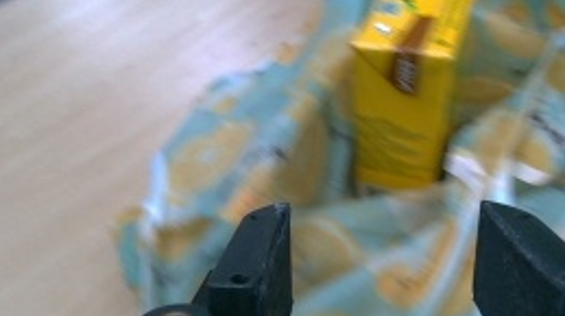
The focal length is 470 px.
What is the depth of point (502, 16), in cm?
24.4
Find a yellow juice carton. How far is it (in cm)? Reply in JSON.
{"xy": [409, 40], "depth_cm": 18.5}
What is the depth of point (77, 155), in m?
0.312
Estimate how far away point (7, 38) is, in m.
0.401
